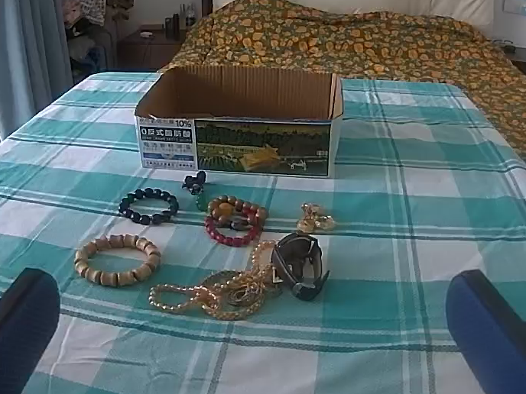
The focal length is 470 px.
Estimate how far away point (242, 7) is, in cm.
240.0
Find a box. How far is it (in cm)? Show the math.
Pixel: (210, 129)
Endpoints: (135, 117), (338, 123)
Size in pixels = √((338 − 135)² + (123 − 117)²) = 203 px
Physical size ≈ 26.6 cm
Depth = focal length × physical size / size in pixels = 470 × 26.6 / 203 = 61.6 cm
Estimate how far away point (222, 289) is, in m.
0.416
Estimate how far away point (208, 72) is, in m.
0.774
